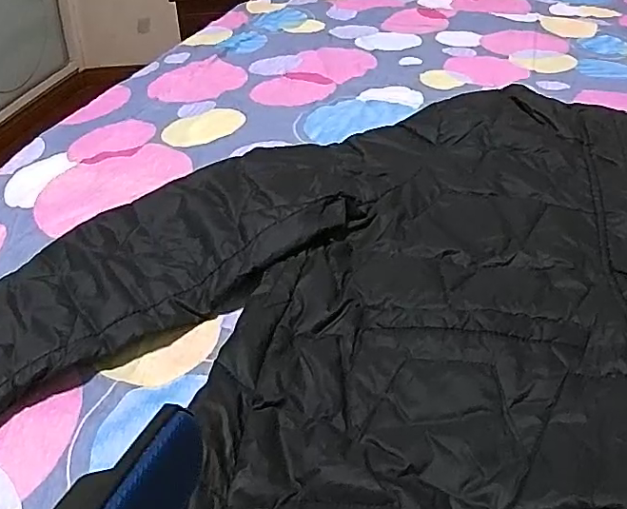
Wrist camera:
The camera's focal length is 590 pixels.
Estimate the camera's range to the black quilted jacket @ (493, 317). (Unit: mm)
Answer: Approximately 354 millimetres
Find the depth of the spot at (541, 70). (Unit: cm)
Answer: Approximately 72.7 centimetres
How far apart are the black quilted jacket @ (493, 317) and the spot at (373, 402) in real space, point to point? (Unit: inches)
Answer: Approximately 3.8 inches
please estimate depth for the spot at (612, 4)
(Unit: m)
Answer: Approximately 1.032 metres
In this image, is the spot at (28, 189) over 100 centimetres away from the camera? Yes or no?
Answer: No
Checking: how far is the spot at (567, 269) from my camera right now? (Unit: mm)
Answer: Approximately 387 millimetres
